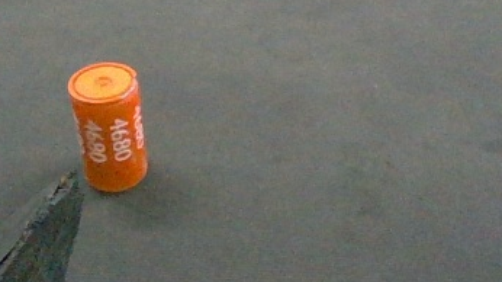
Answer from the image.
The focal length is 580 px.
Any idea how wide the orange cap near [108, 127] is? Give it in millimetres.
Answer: 41 mm
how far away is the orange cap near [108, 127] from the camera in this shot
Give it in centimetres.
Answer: 37.8 cm
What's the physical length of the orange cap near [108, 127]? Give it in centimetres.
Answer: 9.1 cm
